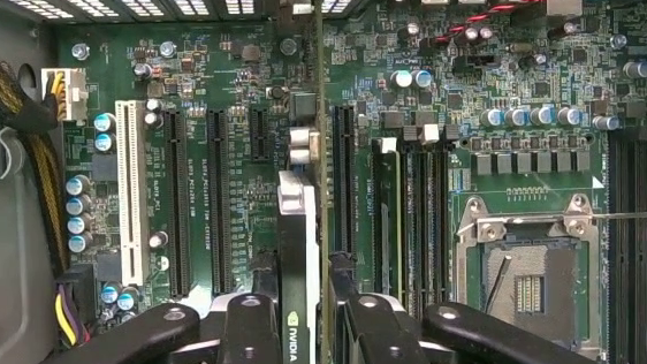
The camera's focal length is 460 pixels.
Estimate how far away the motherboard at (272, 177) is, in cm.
23.3
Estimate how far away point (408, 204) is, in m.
0.226
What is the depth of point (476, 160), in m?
0.228
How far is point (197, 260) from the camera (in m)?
0.222
